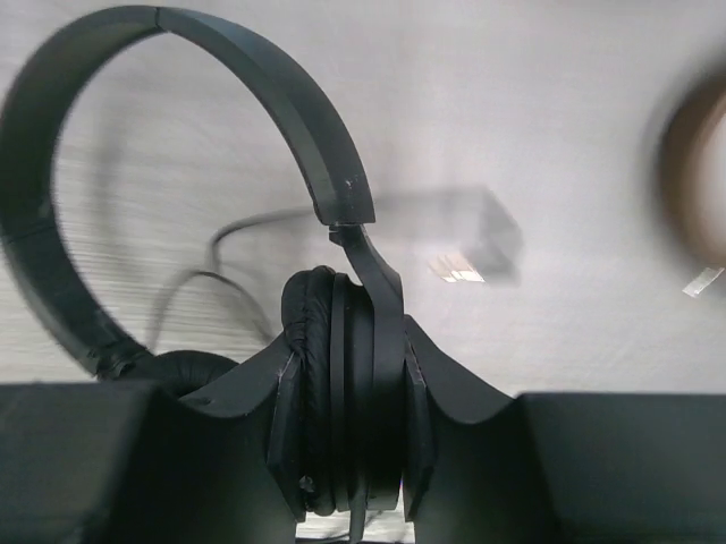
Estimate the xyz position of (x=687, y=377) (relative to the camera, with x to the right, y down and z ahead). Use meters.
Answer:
(0.216, 0.071, 0.294)

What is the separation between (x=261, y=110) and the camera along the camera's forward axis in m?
0.247

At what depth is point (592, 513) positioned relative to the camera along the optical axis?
2.9 centimetres

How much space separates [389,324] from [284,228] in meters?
0.162

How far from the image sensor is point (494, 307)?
0.276 m

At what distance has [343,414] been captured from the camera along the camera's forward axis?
0.346 ft

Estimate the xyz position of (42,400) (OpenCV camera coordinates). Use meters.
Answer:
(-0.025, 0.010, 0.034)

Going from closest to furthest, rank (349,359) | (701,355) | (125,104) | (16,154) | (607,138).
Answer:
(349,359)
(16,154)
(125,104)
(607,138)
(701,355)

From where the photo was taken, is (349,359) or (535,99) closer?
(349,359)

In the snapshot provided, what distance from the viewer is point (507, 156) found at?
26.1cm

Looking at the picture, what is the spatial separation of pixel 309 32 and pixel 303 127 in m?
0.157

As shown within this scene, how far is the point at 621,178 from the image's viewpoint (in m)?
0.268

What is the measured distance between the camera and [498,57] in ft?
0.823

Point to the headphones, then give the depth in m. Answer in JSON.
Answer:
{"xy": [284, 108], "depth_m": 0.116}

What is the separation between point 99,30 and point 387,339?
5.19 inches

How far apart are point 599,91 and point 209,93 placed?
0.735 feet

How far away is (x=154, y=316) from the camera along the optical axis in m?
0.262

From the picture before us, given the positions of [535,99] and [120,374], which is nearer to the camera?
[120,374]
